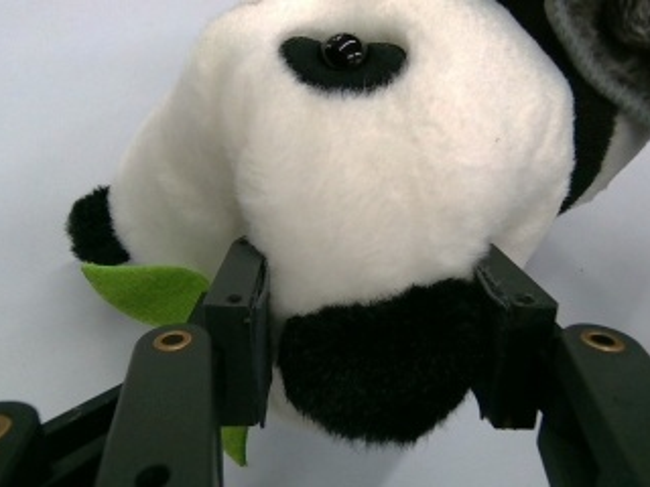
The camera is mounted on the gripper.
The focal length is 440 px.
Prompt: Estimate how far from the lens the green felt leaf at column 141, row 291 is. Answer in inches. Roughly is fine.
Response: Approximately 5 inches.

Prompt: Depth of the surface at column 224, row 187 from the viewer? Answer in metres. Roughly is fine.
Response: Approximately 0.10 metres.

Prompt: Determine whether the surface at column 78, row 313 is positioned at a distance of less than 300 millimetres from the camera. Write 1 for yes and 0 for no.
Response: 1

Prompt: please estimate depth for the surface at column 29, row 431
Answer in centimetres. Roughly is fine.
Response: Approximately 5 centimetres.

